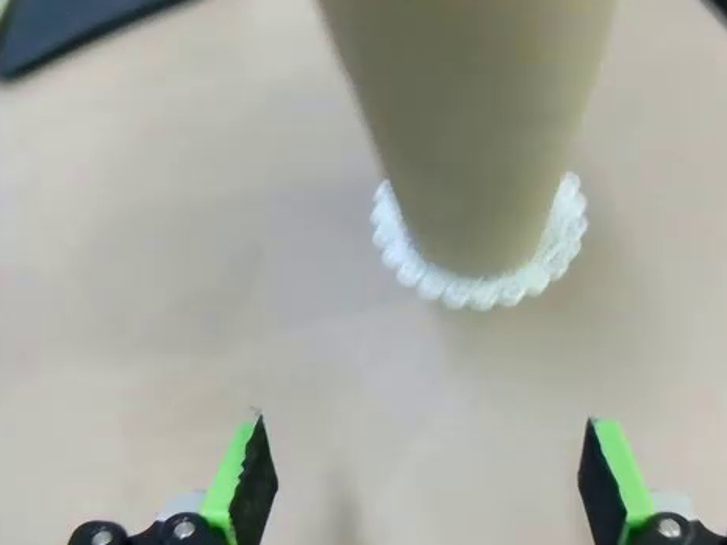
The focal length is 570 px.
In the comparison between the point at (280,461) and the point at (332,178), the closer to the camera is the point at (280,461).
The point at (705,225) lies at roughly 0.23 meters from the camera.
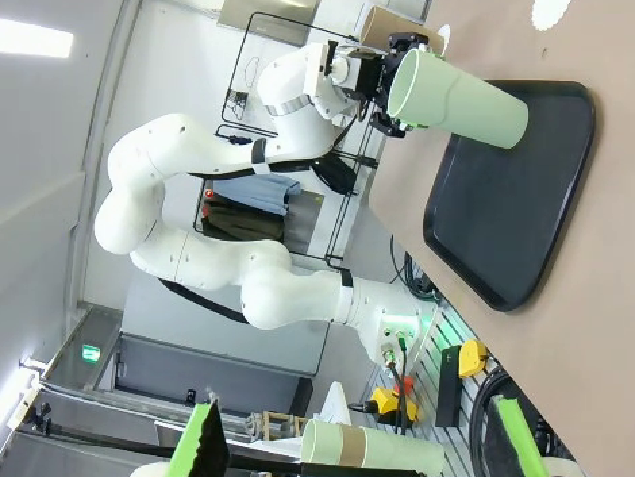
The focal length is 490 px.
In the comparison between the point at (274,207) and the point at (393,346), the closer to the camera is the point at (393,346).
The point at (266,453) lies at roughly 1.00 meters from the camera.
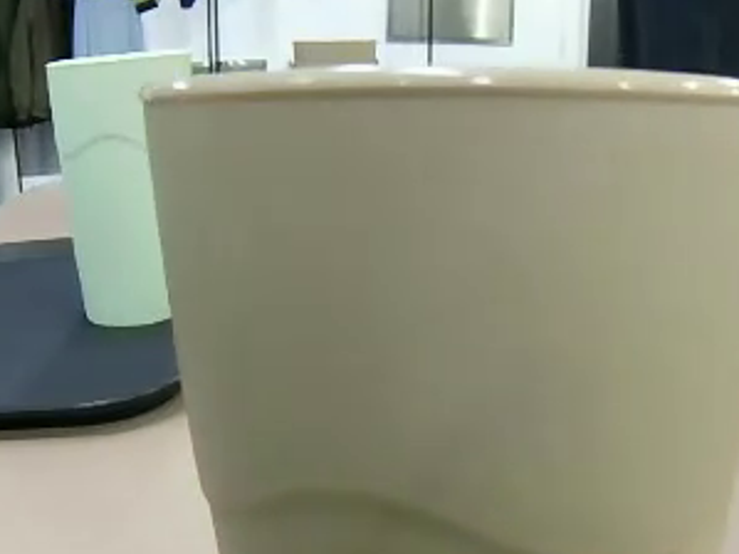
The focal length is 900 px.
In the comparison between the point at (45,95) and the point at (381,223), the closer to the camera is the point at (381,223).
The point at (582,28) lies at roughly 4.25 meters from the camera.
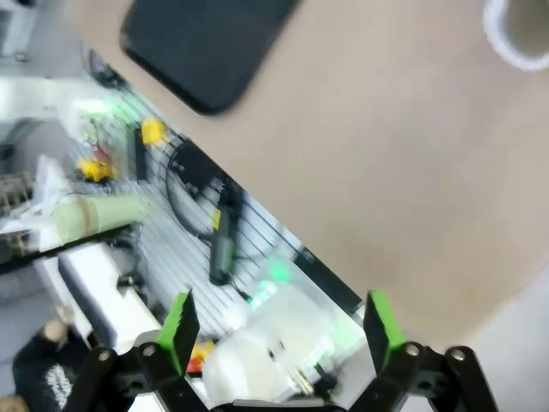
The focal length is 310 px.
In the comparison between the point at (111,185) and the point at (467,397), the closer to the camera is the point at (467,397).
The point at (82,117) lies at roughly 0.71 meters from the camera.
